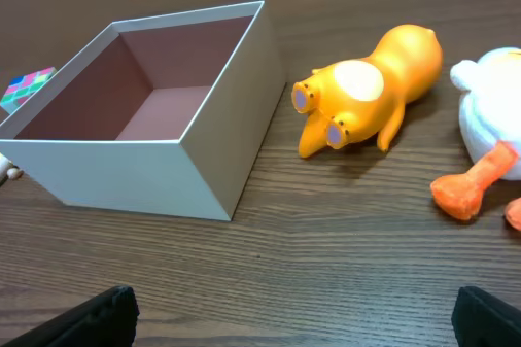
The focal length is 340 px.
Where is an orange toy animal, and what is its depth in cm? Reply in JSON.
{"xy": [369, 90], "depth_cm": 24.5}
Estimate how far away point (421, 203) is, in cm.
24.6
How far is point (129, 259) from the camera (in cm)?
27.4
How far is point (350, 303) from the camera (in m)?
0.212
